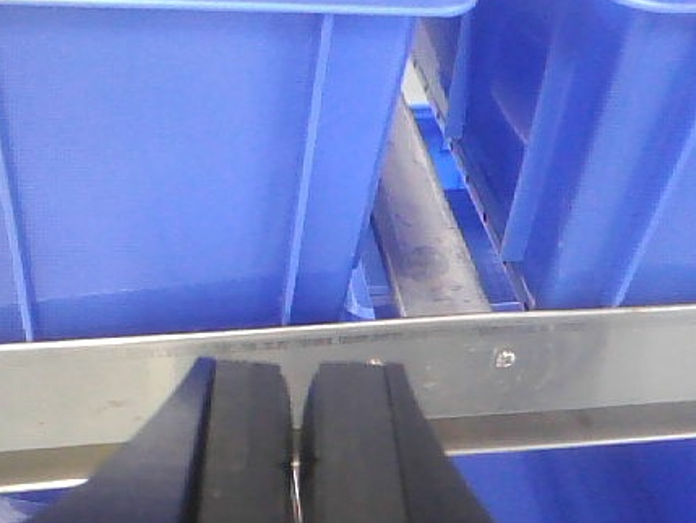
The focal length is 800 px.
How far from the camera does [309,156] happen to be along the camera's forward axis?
0.895 ft

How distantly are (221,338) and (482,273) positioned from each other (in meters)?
0.127

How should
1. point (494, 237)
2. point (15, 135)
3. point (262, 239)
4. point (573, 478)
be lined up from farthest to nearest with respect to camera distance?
point (573, 478)
point (494, 237)
point (262, 239)
point (15, 135)

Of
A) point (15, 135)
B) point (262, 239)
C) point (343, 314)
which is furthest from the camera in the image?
point (343, 314)

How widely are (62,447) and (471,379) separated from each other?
6.90 inches

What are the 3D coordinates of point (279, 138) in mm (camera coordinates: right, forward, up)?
(-23, 269, 41)

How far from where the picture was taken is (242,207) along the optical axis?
285 mm

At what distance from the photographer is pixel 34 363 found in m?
0.300

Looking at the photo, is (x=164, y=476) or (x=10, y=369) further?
(x=10, y=369)

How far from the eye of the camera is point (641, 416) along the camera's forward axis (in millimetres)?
401

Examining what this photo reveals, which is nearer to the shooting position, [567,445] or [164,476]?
[164,476]

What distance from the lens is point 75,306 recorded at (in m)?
0.299

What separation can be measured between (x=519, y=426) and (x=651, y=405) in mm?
64

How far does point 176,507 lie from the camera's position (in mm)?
81

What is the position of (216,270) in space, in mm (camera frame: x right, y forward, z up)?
(-50, 303, -4)

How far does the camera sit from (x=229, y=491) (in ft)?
0.298

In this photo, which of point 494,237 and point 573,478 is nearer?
point 494,237

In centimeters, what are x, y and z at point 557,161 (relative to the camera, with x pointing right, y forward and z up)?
(8.3, 32.8, 4.0)

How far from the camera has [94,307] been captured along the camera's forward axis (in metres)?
0.302

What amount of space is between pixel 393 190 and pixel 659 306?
12.8 centimetres

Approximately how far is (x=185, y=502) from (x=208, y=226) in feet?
0.692

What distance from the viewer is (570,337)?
348 mm

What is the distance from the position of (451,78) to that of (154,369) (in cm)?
21.3
